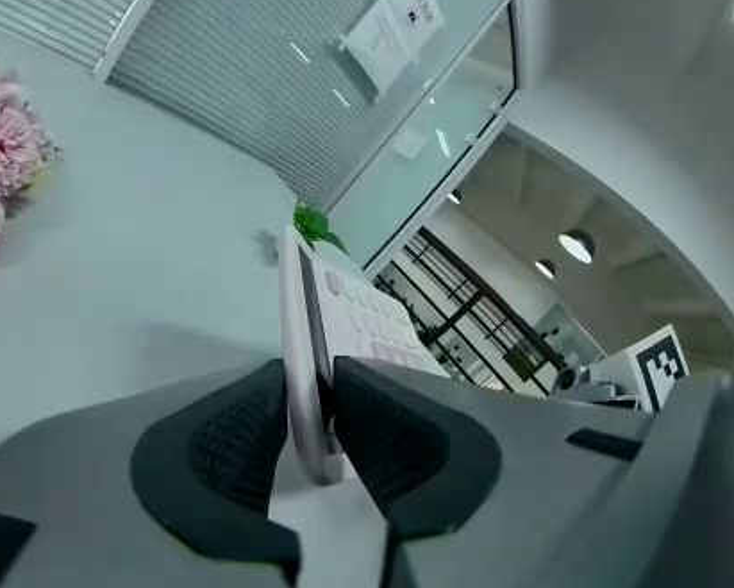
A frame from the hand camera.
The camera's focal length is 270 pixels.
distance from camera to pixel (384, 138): 121.5 cm
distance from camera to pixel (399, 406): 7.9 cm
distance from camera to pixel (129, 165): 24.6 cm
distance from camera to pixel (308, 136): 91.5 cm
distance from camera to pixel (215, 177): 43.9 cm
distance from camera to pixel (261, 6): 43.3 cm
